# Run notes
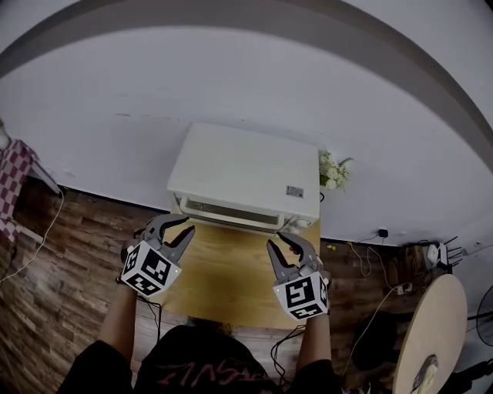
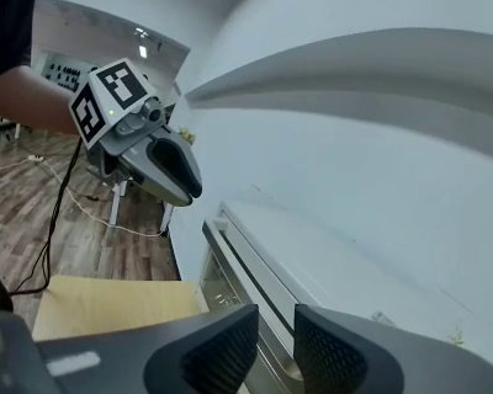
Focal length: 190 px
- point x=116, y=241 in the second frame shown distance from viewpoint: 149 centimeters
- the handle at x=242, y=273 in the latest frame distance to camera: 20 centimeters
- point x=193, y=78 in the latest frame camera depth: 222 centimeters
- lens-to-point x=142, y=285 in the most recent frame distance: 41 centimeters
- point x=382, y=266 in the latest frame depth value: 31 centimeters
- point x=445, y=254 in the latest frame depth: 22 centimeters
